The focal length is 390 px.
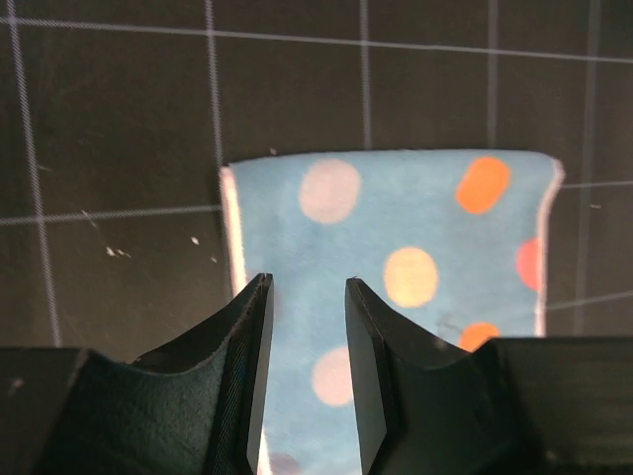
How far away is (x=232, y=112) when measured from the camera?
248mm

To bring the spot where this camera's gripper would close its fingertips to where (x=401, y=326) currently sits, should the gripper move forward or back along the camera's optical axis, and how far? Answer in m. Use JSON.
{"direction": "back", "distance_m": 0.055}

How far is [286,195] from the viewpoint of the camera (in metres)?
0.255

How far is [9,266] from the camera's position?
0.221m

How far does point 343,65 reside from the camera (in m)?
0.266

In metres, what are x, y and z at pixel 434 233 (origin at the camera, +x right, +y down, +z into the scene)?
(0.090, -0.005, 0.299)

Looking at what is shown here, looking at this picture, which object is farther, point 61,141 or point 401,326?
point 61,141

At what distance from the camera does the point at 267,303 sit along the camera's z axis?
135 millimetres

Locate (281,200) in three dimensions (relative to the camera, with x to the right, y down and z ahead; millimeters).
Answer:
(-24, -26, 256)

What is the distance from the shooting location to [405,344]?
82mm

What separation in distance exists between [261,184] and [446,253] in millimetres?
152

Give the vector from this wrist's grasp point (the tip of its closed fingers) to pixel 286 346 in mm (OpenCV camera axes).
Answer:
(-18, 56, 119)

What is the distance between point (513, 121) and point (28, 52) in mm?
335

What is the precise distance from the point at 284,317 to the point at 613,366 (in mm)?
241

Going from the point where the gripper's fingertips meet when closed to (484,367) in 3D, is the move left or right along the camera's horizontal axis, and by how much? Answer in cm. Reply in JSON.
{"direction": "right", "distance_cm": 2.0}

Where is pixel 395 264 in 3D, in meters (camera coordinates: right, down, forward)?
(0.058, 0.019, 0.288)

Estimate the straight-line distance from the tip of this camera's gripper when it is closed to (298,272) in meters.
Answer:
0.120

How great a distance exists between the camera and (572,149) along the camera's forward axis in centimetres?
33.5

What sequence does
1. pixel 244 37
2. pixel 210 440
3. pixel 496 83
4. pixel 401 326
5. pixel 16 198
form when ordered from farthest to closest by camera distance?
pixel 496 83 > pixel 244 37 > pixel 16 198 > pixel 401 326 > pixel 210 440

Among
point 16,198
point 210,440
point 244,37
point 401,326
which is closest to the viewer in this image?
point 210,440

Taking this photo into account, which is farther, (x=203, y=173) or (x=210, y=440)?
(x=203, y=173)

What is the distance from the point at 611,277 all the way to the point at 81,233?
44.5 cm

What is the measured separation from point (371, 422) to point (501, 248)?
10.78 inches

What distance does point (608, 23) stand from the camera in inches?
13.02

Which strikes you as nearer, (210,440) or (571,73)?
(210,440)

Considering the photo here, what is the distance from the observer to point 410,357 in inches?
2.82

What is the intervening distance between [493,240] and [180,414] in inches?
12.25
